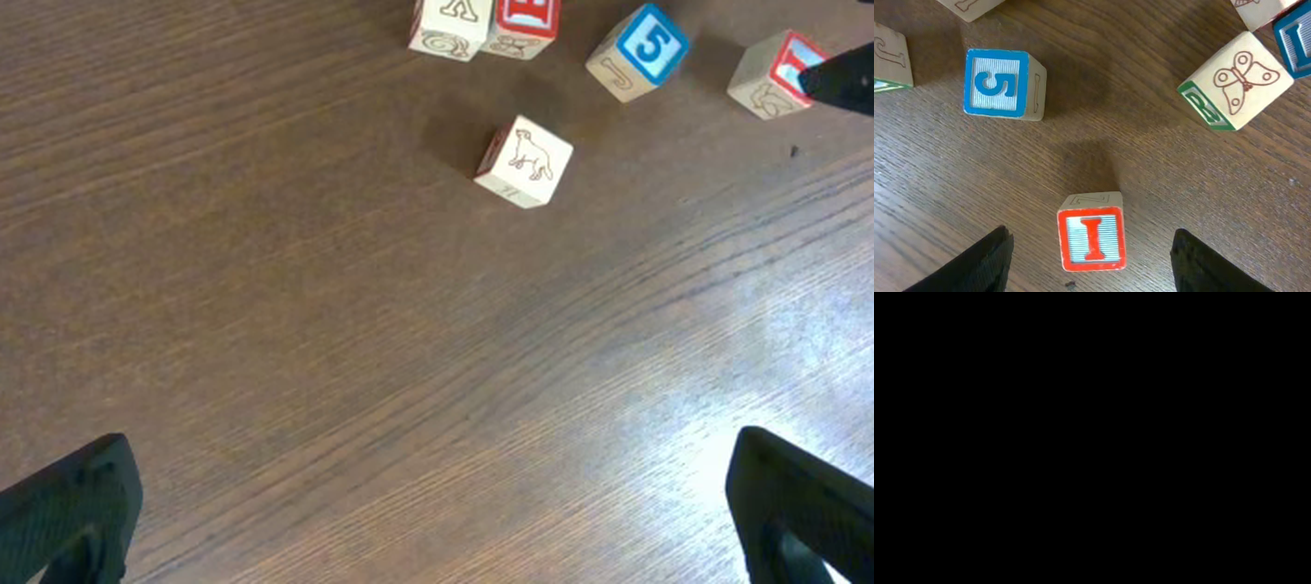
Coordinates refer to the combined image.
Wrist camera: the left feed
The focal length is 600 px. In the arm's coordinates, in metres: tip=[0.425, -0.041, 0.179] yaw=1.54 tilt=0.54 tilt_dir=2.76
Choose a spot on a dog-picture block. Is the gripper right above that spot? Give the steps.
Dog-picture block: at (527, 160)
Going straight down, the gripper lands at: (353, 342)
Offset right in the image: about 0.074 m
Offset up in the image: about 0.082 m
Image right, in the arm's axes = (cos(yaw), sin(yaw)) = (cos(1.54), sin(1.54)) = (0.031, 1.000)
Image up, in the arm's axes = (-sin(yaw), cos(yaw)) = (-1.000, 0.031)
Move = offset right * image right + offset up * image up = 0.074 * (0.031, 1.000) + 0.082 * (-1.000, 0.031) = (-0.080, 0.077) m
Goal = tip + move = (0.425, -0.041) + (-0.080, 0.077) = (0.345, 0.036) m
Length of the move = sqrt((-0.080)^2 + 0.077^2) = 0.111 m
Lined up (within 0.02 m)? 0.111 >= 0.02, so no
